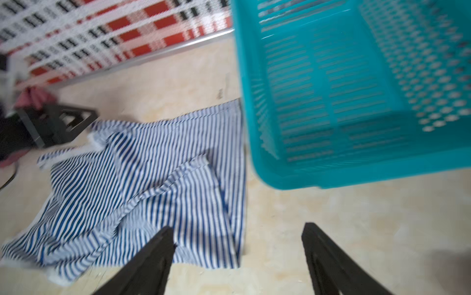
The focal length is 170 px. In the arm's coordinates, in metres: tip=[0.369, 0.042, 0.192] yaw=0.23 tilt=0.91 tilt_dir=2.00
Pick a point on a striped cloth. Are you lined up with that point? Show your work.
Striped cloth: at (164, 174)
Going straight down, the gripper lands at: (265, 231)
Gap right in the image ≈ -0.197 m
Gap up in the image ≈ 0.094 m
Image right, in the arm's axes = (cos(yaw), sin(yaw)) = (cos(0.23), sin(0.23)) = (0.974, 0.228)
Image up, in the arm's axes = (-sin(yaw), cos(yaw)) = (-0.228, 0.974)
Move = gap right × image right + gap up × image up = -0.197 × (0.974, 0.228) + 0.094 × (-0.228, 0.974) = (-0.213, 0.047) m
Target = tip + move = (0.369, 0.042) + (-0.213, 0.047) = (0.156, 0.089) m
Length of the move = √((-0.213)² + 0.047²) = 0.218 m
Lined up (within 0.02 m)? 0.218 ≥ 0.02, so no
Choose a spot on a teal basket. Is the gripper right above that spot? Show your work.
Teal basket: at (355, 72)
Going straight down, the gripper lands at: (265, 231)
Gap right in the image ≈ 0.177 m
Gap up in the image ≈ 0.240 m
Image right, in the arm's axes = (cos(yaw), sin(yaw)) = (cos(0.23), sin(0.23)) = (0.974, 0.228)
Image up, in the arm's axes = (-sin(yaw), cos(yaw)) = (-0.228, 0.974)
Move = gap right × image right + gap up × image up = 0.177 × (0.974, 0.228) + 0.240 × (-0.228, 0.974) = (0.118, 0.274) m
Target = tip + move = (0.369, 0.042) + (0.118, 0.274) = (0.487, 0.316) m
Length of the move = √(0.118² + 0.274²) = 0.298 m
Lined up (within 0.02 m)? 0.298 ≥ 0.02, so no
